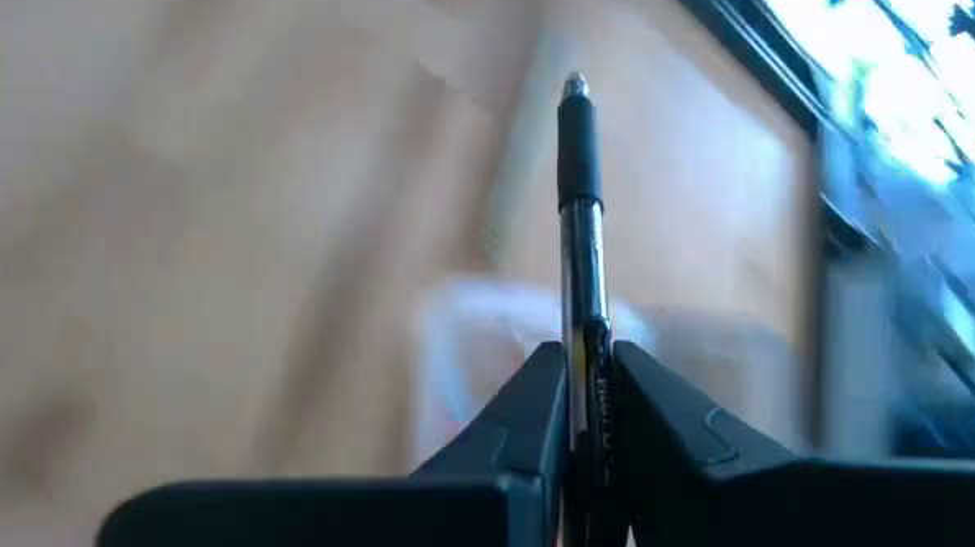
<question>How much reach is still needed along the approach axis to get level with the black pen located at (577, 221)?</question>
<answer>0.7 centimeters.</answer>
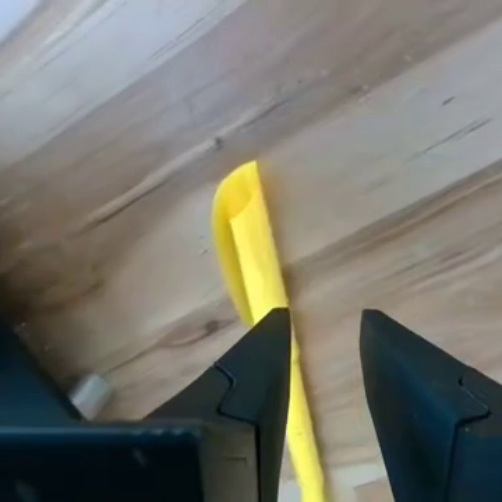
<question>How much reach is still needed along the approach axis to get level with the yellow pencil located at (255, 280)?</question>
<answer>2.7 centimeters.</answer>
